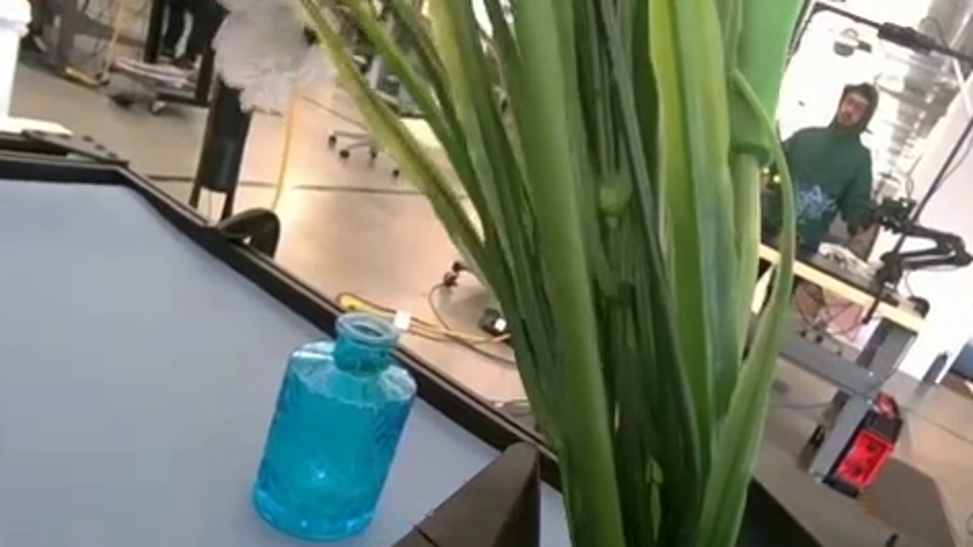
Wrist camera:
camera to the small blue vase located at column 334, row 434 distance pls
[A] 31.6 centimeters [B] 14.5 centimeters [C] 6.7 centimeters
A
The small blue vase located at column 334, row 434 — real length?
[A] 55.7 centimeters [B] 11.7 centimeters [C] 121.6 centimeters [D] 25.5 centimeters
B
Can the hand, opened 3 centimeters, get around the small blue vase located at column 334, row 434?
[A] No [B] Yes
A
